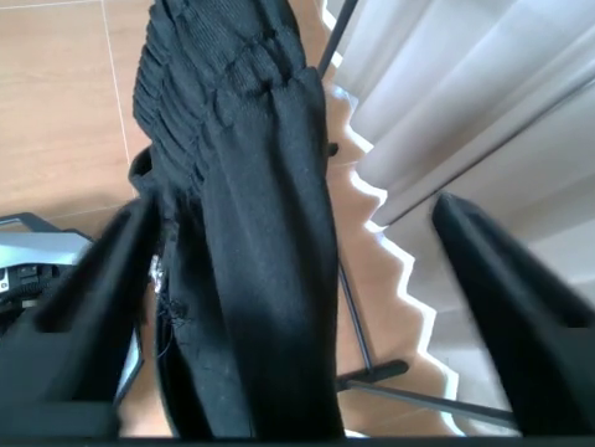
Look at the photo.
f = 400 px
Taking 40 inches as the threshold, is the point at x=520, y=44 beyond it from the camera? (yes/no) No.
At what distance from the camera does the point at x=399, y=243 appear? 1.354 meters.
